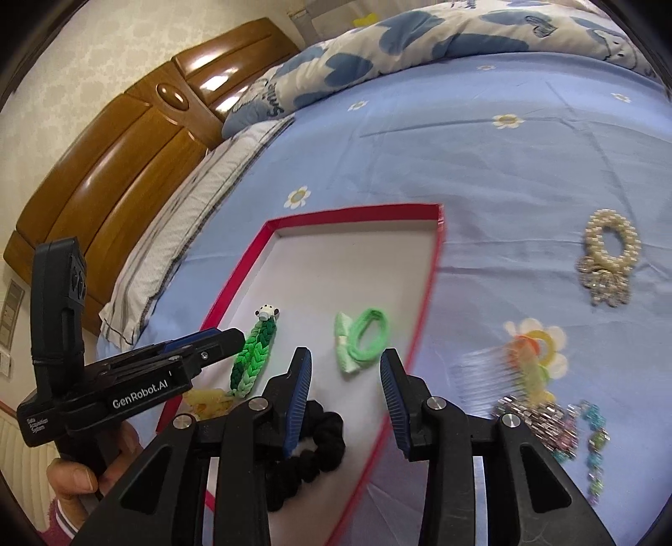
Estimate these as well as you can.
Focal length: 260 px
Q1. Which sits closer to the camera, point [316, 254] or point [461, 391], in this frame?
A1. point [461, 391]

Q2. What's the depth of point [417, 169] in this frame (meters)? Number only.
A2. 0.266

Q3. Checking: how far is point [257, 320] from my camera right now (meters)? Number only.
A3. 0.253

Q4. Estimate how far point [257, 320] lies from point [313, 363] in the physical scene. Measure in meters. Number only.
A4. 0.090

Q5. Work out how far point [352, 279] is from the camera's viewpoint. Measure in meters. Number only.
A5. 0.225

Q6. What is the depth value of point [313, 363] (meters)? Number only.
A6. 0.195

